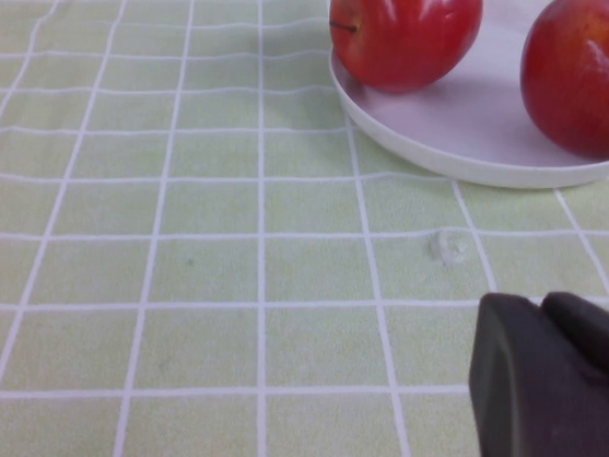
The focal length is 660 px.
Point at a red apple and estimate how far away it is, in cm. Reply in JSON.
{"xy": [406, 6], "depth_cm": 32.7}
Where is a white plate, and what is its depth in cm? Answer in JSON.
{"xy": [464, 128], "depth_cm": 35.5}
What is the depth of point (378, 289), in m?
0.275
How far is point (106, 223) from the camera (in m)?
0.301
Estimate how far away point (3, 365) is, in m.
0.245
